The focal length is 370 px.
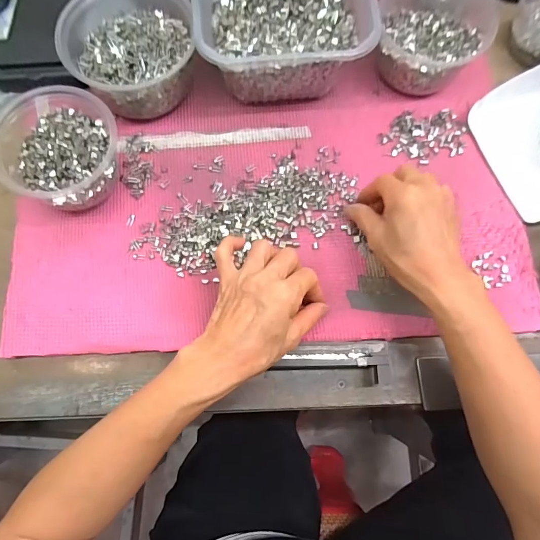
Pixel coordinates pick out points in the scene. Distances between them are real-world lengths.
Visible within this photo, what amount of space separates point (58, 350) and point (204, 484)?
309 mm

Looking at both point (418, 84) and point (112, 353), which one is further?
point (418, 84)

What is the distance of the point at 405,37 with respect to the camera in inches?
17.82

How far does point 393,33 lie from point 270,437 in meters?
0.546

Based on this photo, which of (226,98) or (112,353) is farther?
(226,98)

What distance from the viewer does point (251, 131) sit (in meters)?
0.435

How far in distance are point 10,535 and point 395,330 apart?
359 mm

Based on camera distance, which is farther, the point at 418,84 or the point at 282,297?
the point at 418,84

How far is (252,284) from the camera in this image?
11.80 inches

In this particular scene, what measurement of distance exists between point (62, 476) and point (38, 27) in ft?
1.625

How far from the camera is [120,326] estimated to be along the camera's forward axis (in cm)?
35.5

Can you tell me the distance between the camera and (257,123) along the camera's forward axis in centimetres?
44.4

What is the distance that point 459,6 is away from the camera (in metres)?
0.459

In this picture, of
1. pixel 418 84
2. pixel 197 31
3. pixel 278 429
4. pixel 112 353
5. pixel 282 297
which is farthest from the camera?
pixel 278 429

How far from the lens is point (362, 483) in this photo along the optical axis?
0.924m

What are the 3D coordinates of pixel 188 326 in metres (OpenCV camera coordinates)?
(-0.080, 0.058, 0.359)

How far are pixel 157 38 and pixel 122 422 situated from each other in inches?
14.61

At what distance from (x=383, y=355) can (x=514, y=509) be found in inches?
5.89

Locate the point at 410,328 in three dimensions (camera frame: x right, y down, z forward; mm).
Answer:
(136, 60, 364)

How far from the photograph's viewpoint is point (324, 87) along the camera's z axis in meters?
0.429

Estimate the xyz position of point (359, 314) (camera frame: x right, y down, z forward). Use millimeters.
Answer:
(88, 47, 368)

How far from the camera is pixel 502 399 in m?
0.274

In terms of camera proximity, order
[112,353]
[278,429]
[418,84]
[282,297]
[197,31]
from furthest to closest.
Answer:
[278,429], [418,84], [197,31], [112,353], [282,297]
